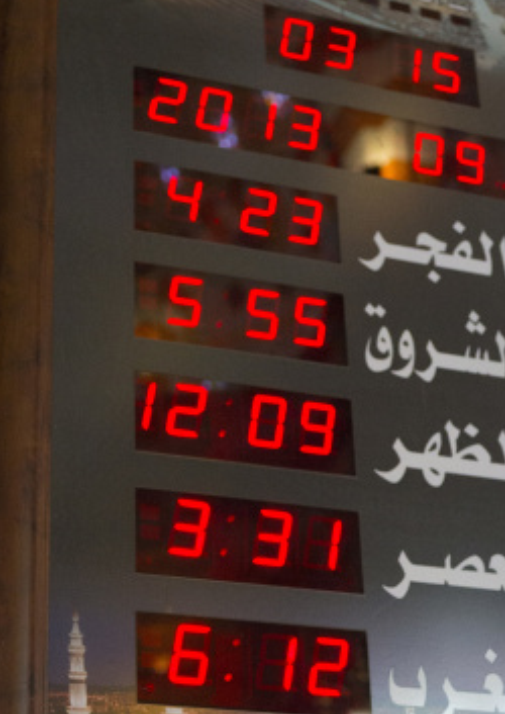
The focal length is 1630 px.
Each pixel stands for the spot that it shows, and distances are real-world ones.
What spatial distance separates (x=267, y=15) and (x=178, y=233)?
1.45ft

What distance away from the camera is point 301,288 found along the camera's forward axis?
215cm

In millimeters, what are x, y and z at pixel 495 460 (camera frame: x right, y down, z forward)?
(318, 134, 2110)

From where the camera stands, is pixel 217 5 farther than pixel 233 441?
Yes

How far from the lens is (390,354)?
215 cm

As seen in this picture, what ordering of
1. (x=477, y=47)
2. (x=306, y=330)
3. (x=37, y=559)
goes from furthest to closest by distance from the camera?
(x=477, y=47), (x=306, y=330), (x=37, y=559)

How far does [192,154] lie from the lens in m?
2.21

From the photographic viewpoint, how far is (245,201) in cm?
220

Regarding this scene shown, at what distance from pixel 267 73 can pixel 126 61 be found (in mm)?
214

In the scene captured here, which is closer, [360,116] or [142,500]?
[142,500]

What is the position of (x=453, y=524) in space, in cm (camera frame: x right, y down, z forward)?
(25, 21, 204)

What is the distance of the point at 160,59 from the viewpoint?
7.46ft

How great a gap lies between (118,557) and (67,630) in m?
0.11

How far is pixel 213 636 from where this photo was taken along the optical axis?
1852mm

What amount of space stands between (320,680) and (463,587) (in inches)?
9.3

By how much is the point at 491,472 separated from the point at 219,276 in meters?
0.43

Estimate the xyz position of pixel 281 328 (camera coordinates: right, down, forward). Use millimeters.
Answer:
(38, -36, 2114)

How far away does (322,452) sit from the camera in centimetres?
203

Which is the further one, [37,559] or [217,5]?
[217,5]

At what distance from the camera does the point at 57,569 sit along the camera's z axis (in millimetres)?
1819

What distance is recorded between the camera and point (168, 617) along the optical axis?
1843 mm

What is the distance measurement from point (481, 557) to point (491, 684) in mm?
168

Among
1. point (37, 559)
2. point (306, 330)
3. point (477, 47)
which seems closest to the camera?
point (37, 559)
